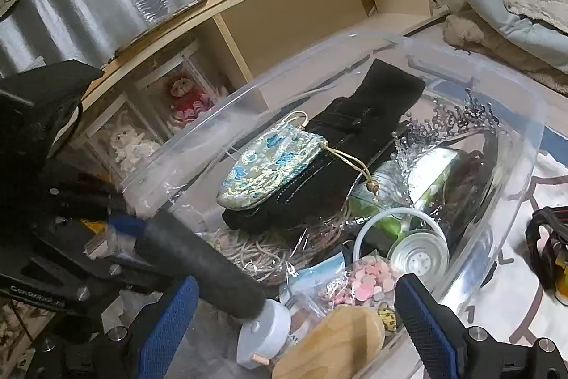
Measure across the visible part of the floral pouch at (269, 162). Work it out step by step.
Actual size ≈ 11.0 cm
Edges: (217, 203), (308, 132)
Size in pixels = √((308 − 217)² + (203 − 132)²) = 115 px
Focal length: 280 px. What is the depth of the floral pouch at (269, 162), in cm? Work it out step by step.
Depth = focal length × actual size / size in pixels = 280 × 11.0 / 115 = 26.8 cm
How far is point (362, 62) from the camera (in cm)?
32.5
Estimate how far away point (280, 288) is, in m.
0.238
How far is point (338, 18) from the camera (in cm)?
80.7
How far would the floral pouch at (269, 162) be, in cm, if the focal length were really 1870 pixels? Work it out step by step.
Depth = focal length × actual size / size in pixels = 1870 × 11.0 / 115 = 178.9 cm
